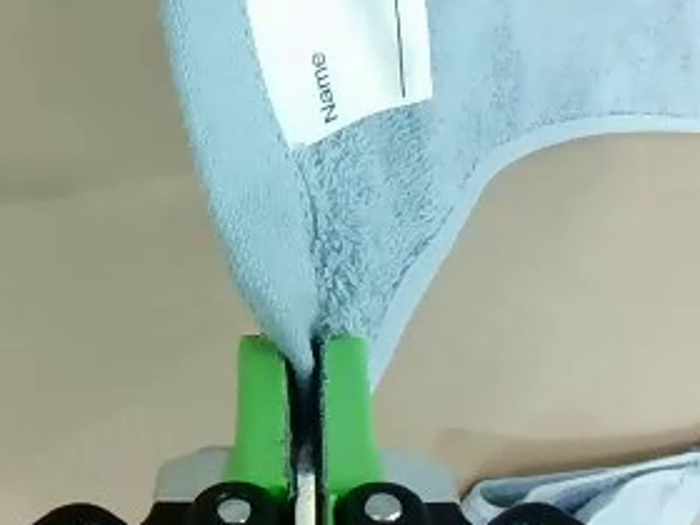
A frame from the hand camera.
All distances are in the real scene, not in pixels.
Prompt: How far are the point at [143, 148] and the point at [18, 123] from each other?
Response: Approx. 4.1 cm

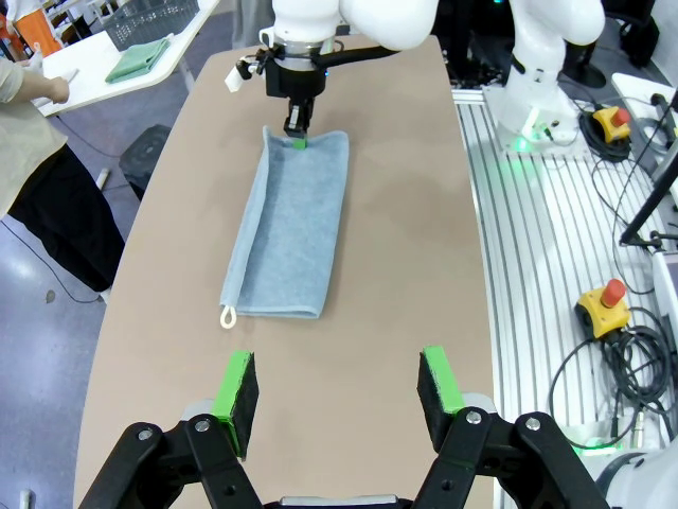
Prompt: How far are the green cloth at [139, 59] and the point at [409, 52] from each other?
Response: Approx. 77.7 cm

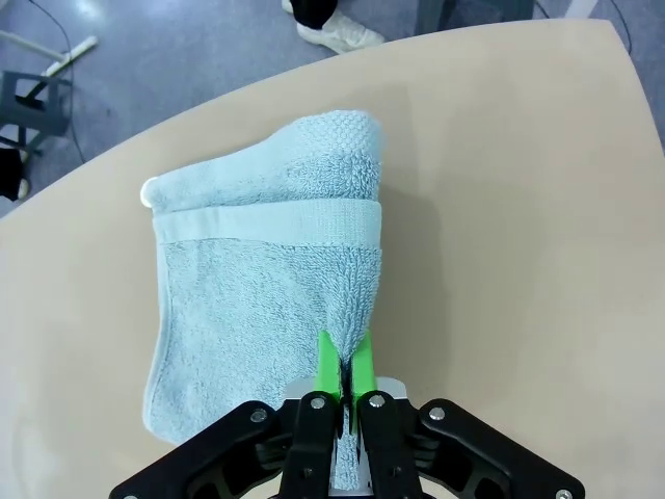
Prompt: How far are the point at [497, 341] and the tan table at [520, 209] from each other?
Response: Approx. 7.6 cm

